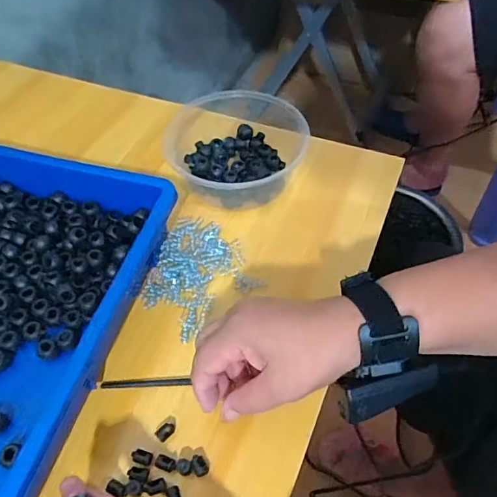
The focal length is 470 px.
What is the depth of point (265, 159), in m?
0.46
